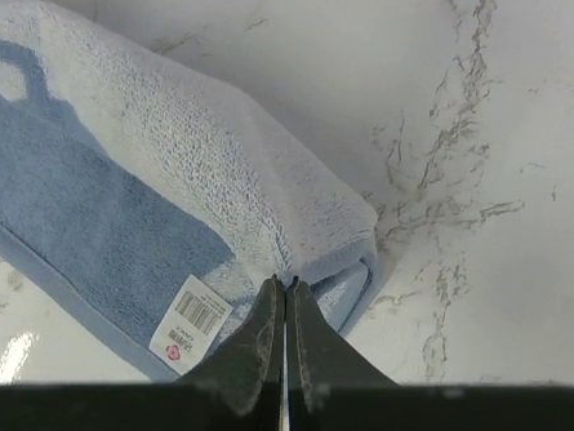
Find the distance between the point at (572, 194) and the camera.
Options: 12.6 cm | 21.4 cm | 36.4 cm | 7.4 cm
21.4 cm
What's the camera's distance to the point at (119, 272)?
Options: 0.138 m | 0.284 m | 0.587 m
0.284 m
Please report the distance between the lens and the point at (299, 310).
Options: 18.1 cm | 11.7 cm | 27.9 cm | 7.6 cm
11.7 cm
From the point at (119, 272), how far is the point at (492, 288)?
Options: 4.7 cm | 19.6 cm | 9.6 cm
19.6 cm
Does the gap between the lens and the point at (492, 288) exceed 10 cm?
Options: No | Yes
Yes
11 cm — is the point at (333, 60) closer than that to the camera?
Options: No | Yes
No
